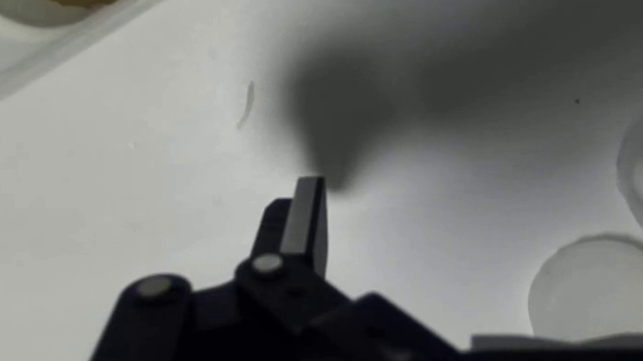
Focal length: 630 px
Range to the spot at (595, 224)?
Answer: roughly 16.7 cm
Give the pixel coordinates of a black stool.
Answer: I can't find the black stool in this picture.
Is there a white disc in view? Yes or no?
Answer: yes
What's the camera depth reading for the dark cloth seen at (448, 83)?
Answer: I can't tell, because I don't see any dark cloth.
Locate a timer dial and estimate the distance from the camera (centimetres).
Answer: I can't answer that: there isn't a timer dial in the photo.
